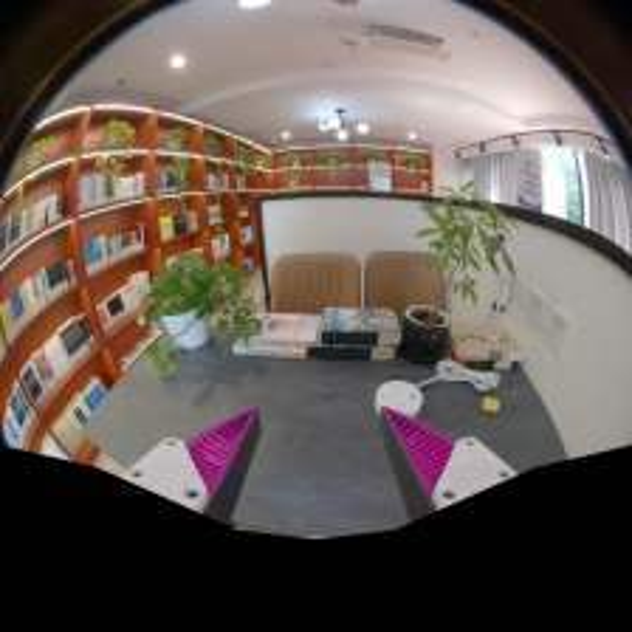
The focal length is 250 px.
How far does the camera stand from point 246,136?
9.958 ft

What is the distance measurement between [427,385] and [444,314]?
202 mm

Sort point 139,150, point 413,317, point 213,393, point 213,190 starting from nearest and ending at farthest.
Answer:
point 213,393
point 413,317
point 139,150
point 213,190

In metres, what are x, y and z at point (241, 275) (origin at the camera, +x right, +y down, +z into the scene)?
(-0.221, -0.118, 0.696)

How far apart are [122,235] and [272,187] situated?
145.87 inches

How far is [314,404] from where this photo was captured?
0.504 metres

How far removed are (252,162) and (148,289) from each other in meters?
2.901

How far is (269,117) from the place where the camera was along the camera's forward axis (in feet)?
7.668

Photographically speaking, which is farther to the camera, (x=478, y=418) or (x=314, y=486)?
(x=478, y=418)

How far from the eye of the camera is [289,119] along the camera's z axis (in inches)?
98.94

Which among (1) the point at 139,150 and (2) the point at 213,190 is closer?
(1) the point at 139,150

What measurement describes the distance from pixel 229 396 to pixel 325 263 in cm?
75.4

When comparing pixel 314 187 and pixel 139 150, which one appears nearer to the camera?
pixel 139 150

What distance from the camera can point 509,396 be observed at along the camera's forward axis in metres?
0.440

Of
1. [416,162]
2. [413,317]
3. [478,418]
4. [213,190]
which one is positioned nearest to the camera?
[478,418]

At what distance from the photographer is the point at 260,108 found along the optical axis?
201.0cm

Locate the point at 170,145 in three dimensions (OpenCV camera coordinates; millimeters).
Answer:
(-1430, -1665, 1630)

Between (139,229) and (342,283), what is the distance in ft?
5.796

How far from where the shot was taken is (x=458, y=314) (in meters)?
1.075

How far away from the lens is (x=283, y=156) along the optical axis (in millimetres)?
4210

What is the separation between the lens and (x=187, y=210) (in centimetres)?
231.6

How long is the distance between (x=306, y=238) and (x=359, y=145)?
3700 mm

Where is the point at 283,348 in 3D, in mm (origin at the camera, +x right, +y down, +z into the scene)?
(-89, 89, 656)
